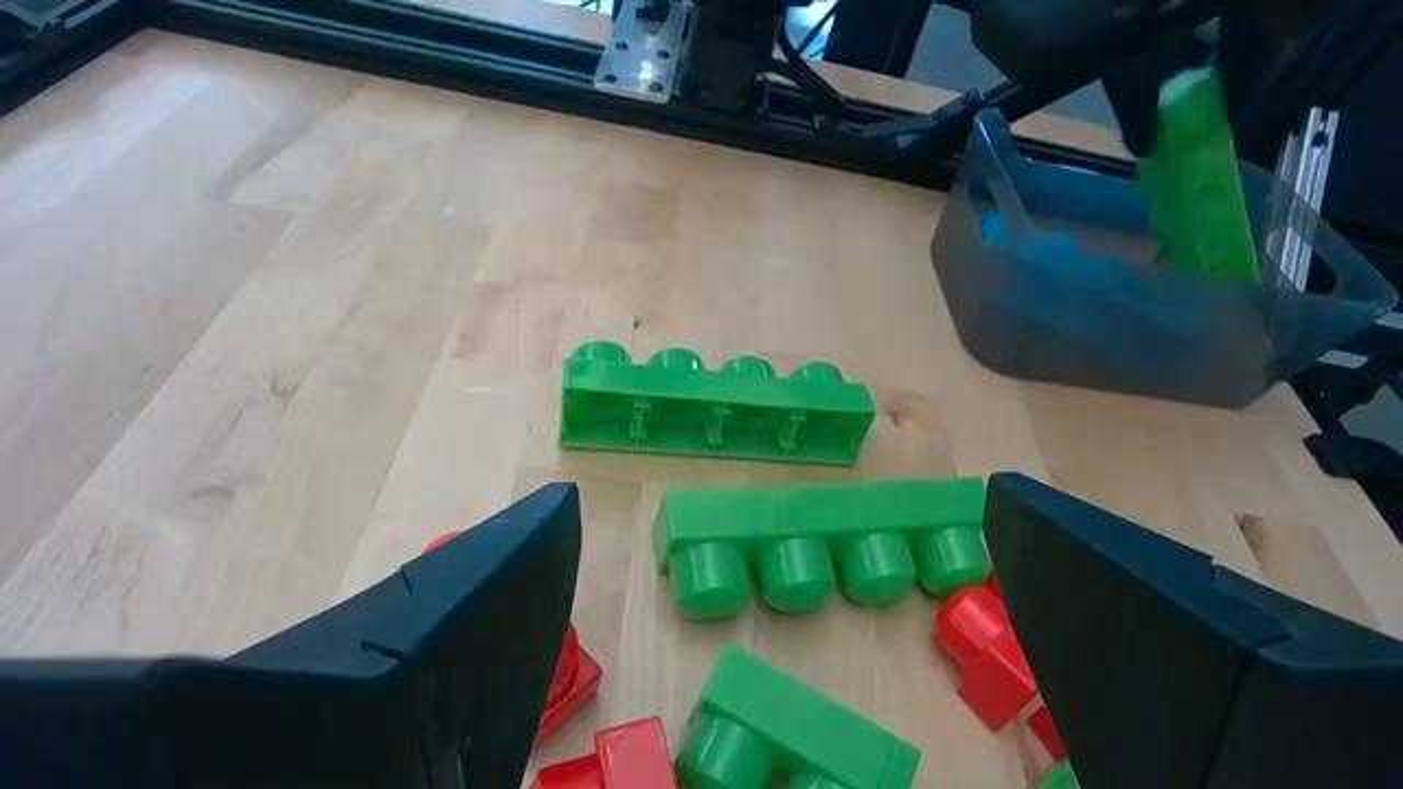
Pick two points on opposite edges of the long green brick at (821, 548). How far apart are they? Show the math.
Physical size ≈ 4.1 cm
Edges: (819, 486), (823, 602)
Size in the image = √((823 - 819)² + (602 - 486)²) = 116 px
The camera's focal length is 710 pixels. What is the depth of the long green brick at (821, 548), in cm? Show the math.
Distance from the camera = focal length × physical size / size in the image = 710 × 4.1 / 116 = 25.1 cm
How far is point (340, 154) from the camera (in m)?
0.393
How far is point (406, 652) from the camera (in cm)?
6.1
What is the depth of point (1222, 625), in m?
0.063
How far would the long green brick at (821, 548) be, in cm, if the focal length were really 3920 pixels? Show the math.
Distance from the camera = focal length × physical size / size in the image = 3920 × 4.1 / 116 = 138.6 cm
